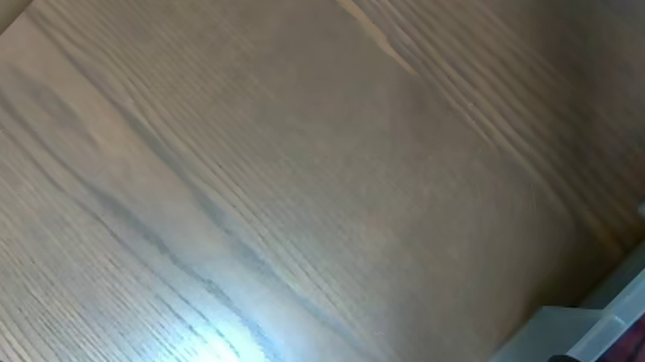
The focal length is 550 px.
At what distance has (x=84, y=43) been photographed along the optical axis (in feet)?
1.512

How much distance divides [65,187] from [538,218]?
38.7cm

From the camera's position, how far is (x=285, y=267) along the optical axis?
0.446 meters

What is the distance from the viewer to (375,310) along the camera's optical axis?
44.4cm

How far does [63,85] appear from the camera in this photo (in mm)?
458

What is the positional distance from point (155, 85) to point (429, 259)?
267 millimetres

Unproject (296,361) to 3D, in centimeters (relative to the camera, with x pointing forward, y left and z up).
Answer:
(44.1, 2.1, -14.5)

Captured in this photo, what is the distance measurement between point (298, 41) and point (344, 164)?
109 millimetres

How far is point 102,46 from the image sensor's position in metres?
0.461

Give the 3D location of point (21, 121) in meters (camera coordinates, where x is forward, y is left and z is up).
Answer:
(0.456, 0.263, 0.052)

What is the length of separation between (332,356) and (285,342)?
39mm

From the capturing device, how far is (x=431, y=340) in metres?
0.442

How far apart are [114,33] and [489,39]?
31.1 centimetres

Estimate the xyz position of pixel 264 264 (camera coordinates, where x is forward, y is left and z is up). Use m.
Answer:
(0.447, 0.048, -0.068)

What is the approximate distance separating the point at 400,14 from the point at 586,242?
23.1 centimetres

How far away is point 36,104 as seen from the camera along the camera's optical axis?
457 millimetres

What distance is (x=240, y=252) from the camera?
447 mm

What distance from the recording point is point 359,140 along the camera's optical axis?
0.455 metres
